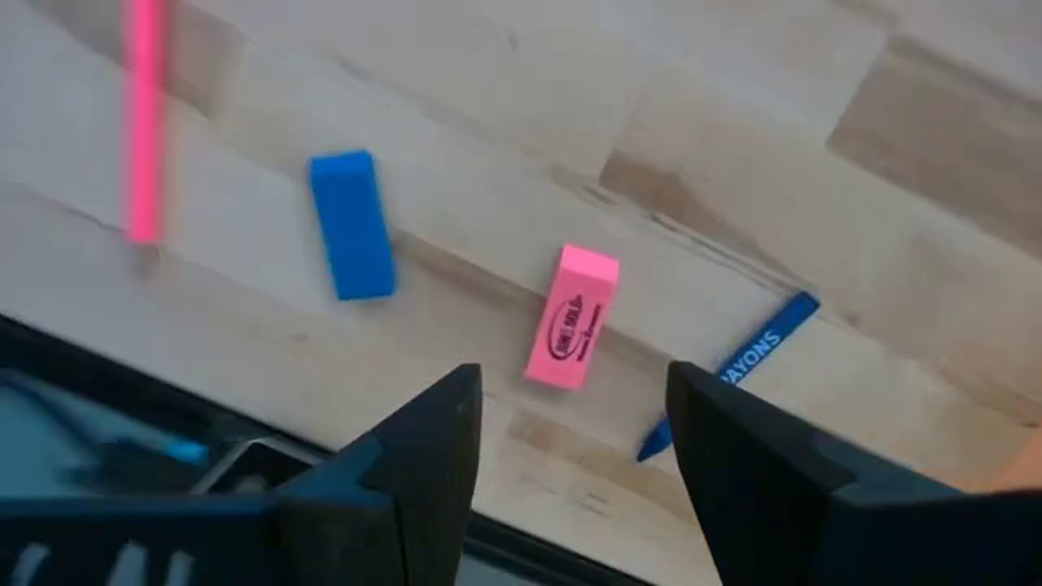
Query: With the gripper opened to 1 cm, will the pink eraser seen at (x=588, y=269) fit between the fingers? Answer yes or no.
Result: no
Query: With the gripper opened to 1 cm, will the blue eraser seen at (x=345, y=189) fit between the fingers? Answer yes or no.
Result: no
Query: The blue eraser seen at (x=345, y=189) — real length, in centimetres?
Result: 5.0 cm
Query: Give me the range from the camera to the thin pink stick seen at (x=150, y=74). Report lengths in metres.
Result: 0.175 m
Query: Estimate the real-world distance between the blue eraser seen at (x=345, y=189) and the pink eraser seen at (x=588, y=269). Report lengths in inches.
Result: 3.4 in
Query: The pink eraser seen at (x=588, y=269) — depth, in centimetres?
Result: 18.5 cm
